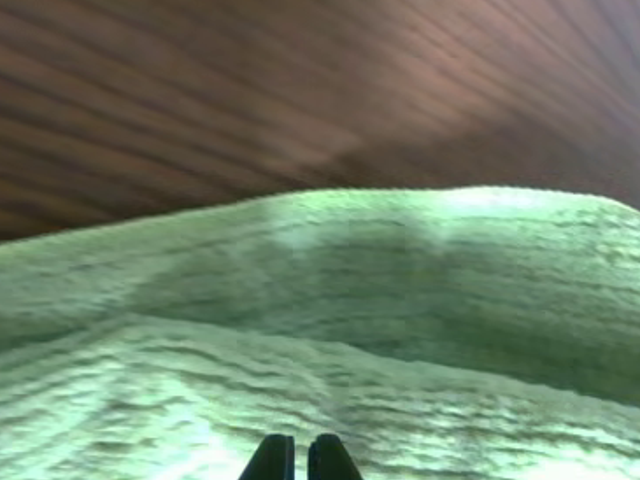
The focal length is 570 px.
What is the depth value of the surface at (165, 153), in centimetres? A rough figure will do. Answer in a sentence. In this image, the depth of the surface at (165, 153) is roughly 12 cm.
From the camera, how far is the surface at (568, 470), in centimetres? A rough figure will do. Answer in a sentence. Along the camera's viewing axis, the surface at (568, 470) is 11 cm out.
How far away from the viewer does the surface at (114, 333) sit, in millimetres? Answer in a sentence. The camera is separated from the surface at (114, 333) by 101 mm.
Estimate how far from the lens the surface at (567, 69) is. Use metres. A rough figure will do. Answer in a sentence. In camera coordinates, the surface at (567, 69) has a depth of 0.20 m.
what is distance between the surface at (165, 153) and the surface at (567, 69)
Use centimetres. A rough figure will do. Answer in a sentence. The vector from the surface at (165, 153) to the surface at (567, 69) has a length of 15 cm.
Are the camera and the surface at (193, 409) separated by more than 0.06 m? yes
